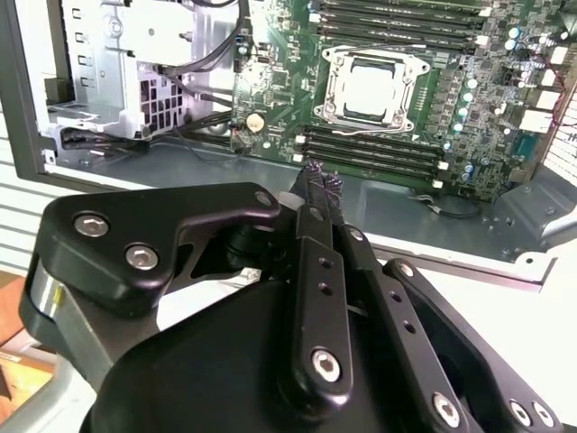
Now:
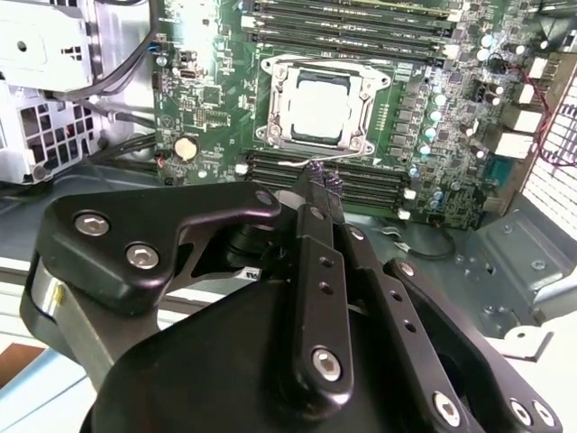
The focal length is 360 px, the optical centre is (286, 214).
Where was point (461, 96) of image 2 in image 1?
[491, 81]
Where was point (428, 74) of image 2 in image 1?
[462, 62]
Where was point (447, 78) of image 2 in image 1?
[479, 66]
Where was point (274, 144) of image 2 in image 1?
[328, 120]
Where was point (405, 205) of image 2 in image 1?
[438, 175]
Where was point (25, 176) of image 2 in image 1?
[136, 132]
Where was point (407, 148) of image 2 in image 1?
[442, 126]
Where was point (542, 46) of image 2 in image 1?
[562, 37]
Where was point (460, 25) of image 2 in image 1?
[490, 20]
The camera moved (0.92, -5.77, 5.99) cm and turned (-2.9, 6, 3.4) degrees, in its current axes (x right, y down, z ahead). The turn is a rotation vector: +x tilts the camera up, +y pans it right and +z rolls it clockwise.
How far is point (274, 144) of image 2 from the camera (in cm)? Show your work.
Match in image 1: (328, 120)
Lens distortion: small
Without the rotation = (328, 120) rotated by (2.9, -6, -3.4) degrees = (284, 100)
Shift in y = 100 - 144 = -44 px
Pixels from centre = 100 - 214 = -114 px
Depth = (focal length · move down - pixels from centre · move ahead) / shift = (360 · (-5.77) - (-114) · 5.99) / (-44) = (-2077.2 - (-682.86)) / (-44) = -1394.34 / (-44) = 31.7 cm
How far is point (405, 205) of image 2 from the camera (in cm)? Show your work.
Match in image 1: (438, 175)
Lens distortion: small
Without the rotation = (438, 175) rotated by (2.9, -6, -3.4) degrees = (393, 151)
Shift in y = 151 - 205 = -54 px
Pixels from centre = 151 - 214 = -63 px
Depth = (focal length · move down - pixels from centre · move ahead) / shift = (360 · (-5.77) - (-63) · 5.99) / (-54) = (-2077.2 - (-377.37)) / (-54) = -1699.83 / (-54) = 31.5 cm
